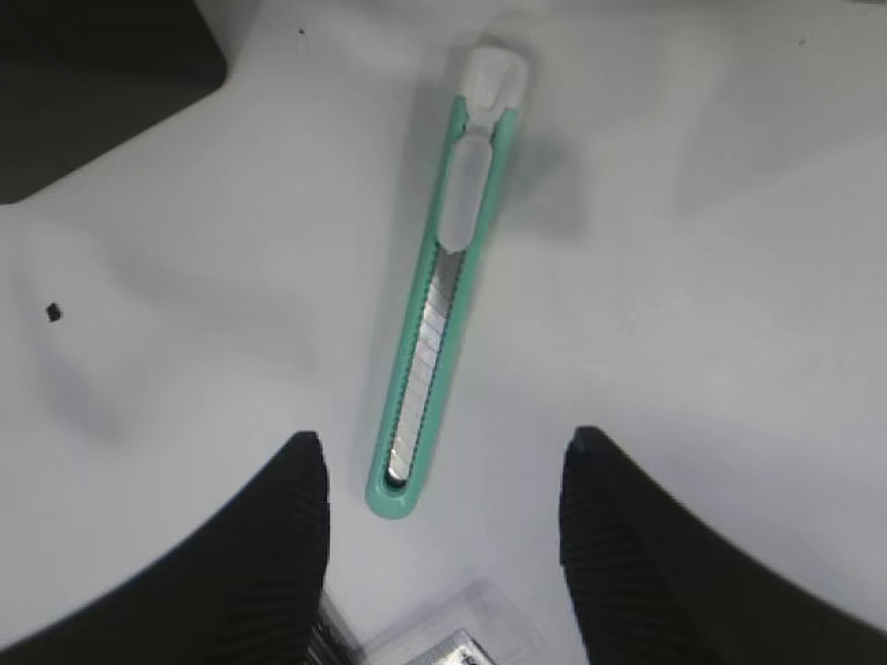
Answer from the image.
Measured against the pen holder seen at column 99, row 82, does the teal knife seen at column 441, row 291 sit left or right in the frame?
Options: right | left
Answer: right
In the image, to move the pen holder seen at column 99, row 82 to the teal knife seen at column 441, row 291, is the direction down or up?
Options: up | down
Answer: down
